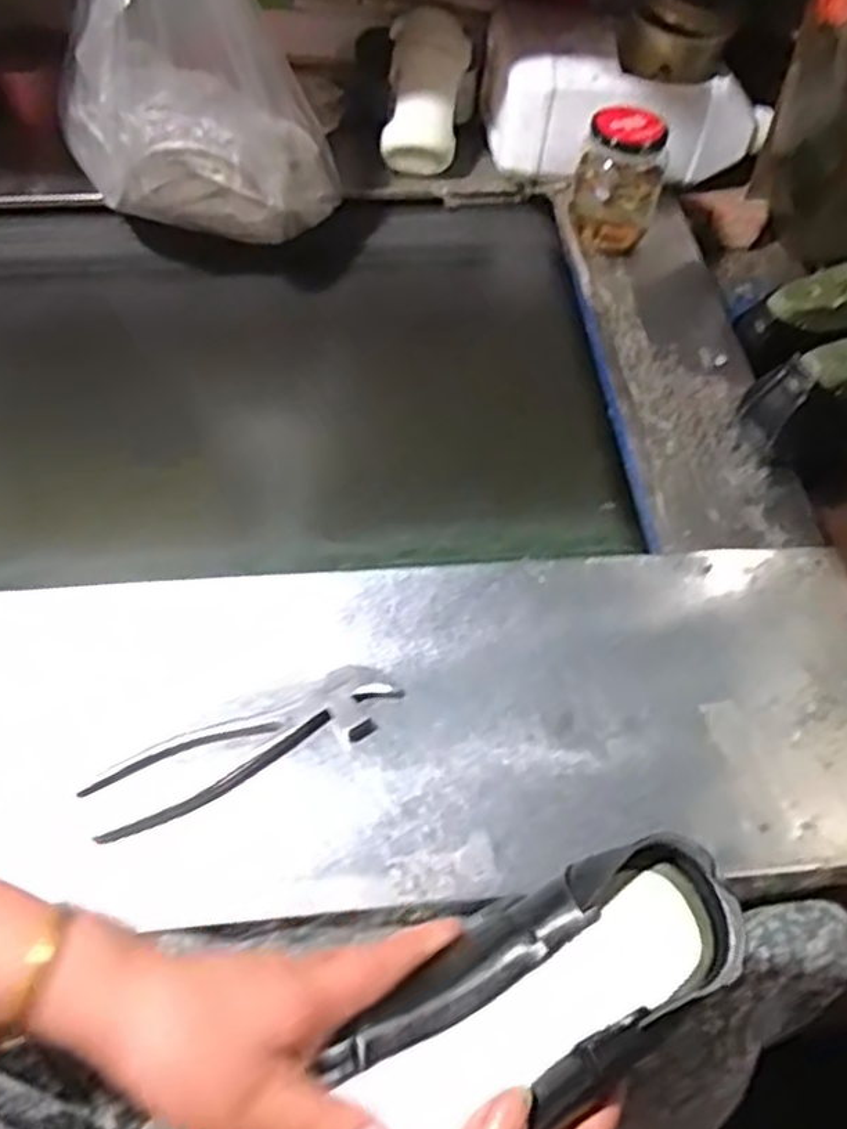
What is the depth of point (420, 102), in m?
0.896
